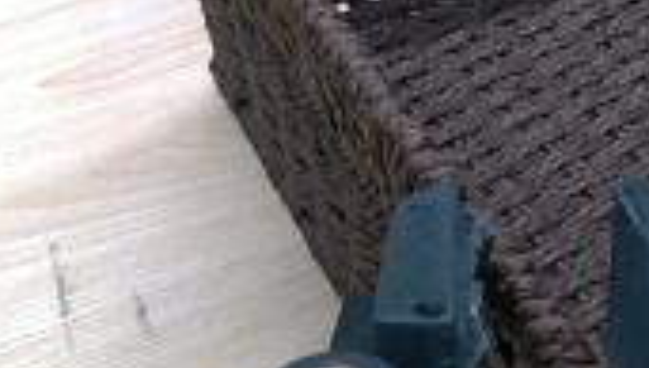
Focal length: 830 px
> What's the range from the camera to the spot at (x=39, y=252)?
27.5 cm
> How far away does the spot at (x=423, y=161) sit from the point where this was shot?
11.5 cm
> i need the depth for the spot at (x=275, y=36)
18.7 cm
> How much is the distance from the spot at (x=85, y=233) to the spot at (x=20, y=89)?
8.1 cm
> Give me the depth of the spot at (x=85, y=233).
27.8 cm
